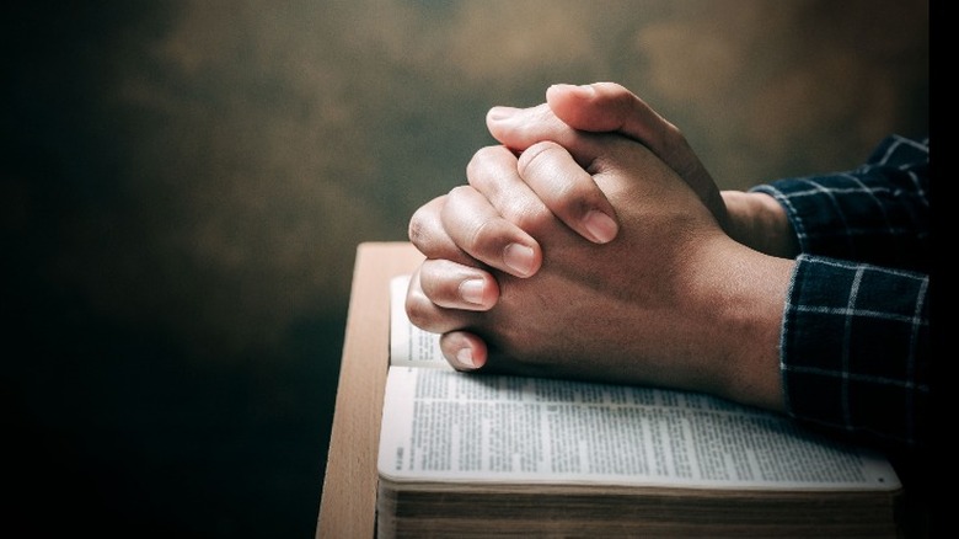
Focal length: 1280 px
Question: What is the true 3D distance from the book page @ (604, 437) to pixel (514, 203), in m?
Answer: around 0.11 metres

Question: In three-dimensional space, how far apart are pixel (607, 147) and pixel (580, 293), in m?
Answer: around 0.07 metres

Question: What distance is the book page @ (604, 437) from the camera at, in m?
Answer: around 0.48 metres

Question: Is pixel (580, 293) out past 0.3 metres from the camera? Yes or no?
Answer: yes

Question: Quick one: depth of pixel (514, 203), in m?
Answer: around 0.53 metres

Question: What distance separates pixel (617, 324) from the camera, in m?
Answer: around 0.52 metres

